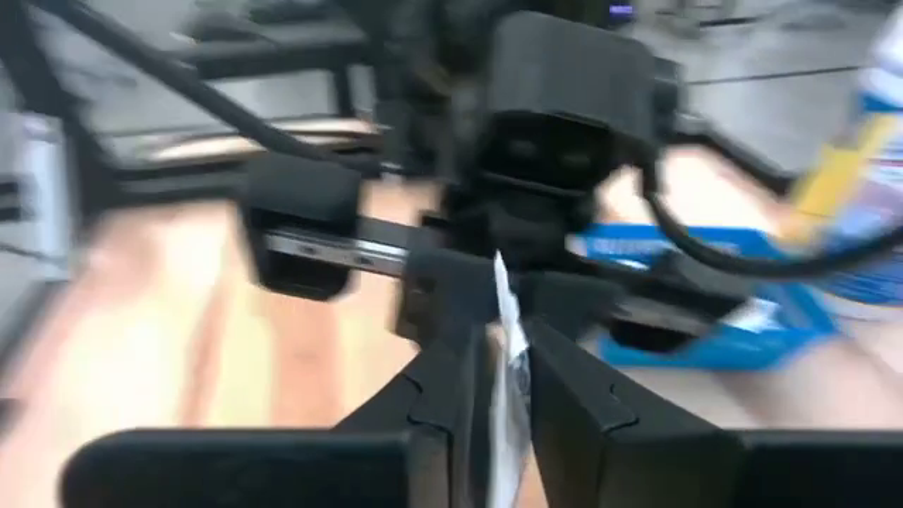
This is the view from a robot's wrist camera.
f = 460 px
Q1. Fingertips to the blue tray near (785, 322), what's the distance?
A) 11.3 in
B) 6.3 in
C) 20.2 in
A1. A

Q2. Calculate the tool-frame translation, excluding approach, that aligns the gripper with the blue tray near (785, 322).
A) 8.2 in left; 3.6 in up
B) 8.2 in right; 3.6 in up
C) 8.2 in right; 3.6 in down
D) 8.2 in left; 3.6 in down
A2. C

